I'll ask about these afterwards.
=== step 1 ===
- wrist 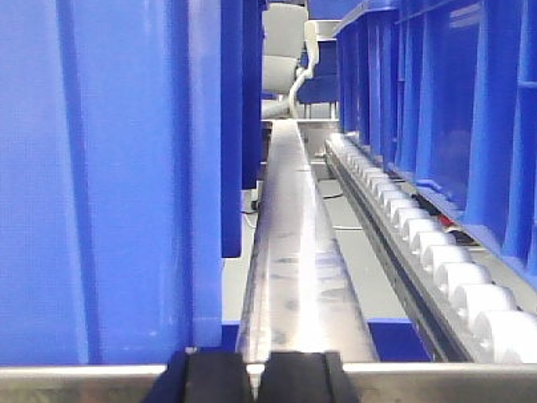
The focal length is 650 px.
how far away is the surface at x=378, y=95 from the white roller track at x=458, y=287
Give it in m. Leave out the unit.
0.362
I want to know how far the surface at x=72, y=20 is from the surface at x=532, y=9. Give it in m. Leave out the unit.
0.197
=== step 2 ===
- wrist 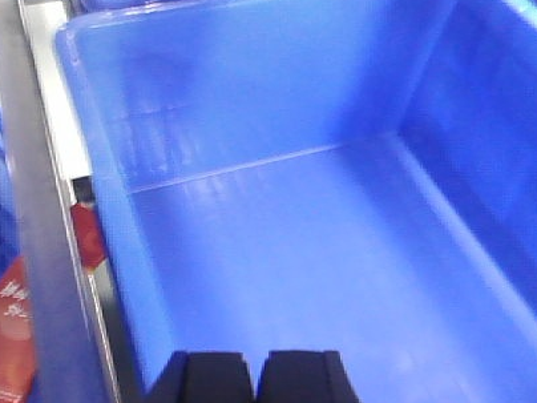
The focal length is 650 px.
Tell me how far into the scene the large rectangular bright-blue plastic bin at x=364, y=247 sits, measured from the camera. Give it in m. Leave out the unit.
0.515
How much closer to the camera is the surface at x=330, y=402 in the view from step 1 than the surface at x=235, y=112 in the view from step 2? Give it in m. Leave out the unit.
0.441
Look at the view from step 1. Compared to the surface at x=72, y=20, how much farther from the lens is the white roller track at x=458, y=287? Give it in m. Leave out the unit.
0.127
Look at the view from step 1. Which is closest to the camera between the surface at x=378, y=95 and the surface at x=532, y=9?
surface at x=532, y=9
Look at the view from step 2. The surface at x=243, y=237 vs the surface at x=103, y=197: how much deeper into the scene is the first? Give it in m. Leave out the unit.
0.166
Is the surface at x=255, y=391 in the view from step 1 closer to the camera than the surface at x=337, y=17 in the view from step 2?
yes
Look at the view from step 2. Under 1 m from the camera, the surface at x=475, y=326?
yes
